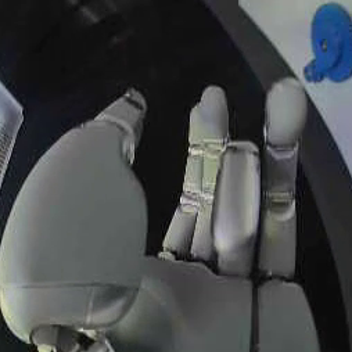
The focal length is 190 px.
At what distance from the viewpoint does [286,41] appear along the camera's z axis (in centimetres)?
21.1

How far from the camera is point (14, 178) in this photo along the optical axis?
3.387 ft

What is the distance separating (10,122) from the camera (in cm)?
117.8

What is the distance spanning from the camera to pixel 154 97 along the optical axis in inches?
35.67

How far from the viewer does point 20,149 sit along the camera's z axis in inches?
44.66

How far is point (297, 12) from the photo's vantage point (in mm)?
165
